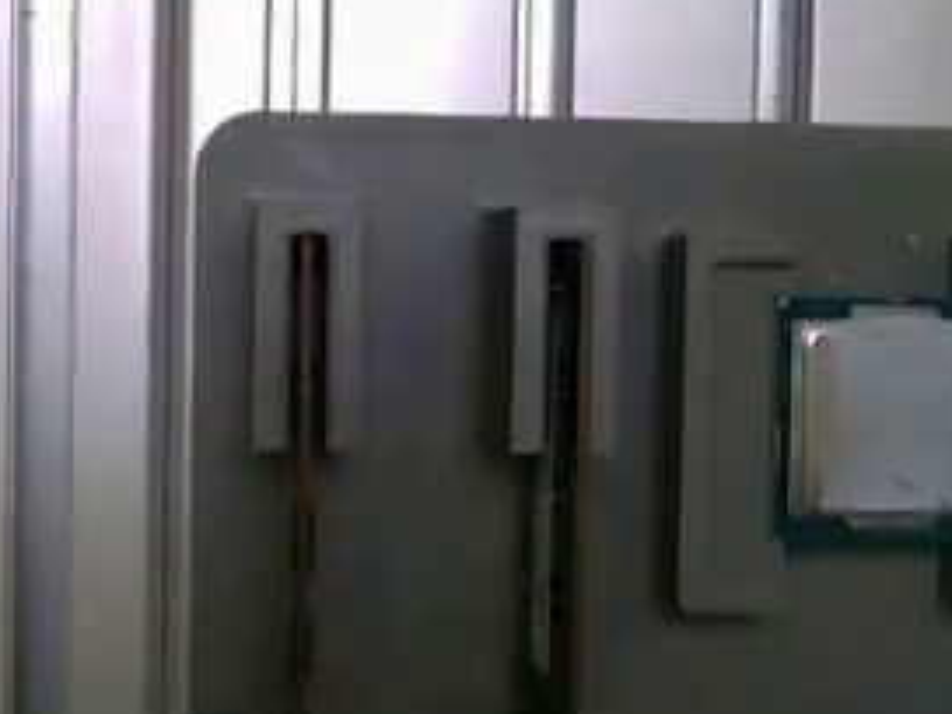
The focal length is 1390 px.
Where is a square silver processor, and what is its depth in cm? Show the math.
Position in the image: (894, 386)
Edges: (892, 306), (892, 530)
Apparent size = 530 − 306 = 224 px
Real size ≈ 3.4 cm
Distance from the camera = focal length × real size ÷ apparent size = 1390 × 3.4 ÷ 224 = 21.1 cm
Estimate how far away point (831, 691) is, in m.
0.218
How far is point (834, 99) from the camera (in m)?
0.222
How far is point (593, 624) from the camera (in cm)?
21.5
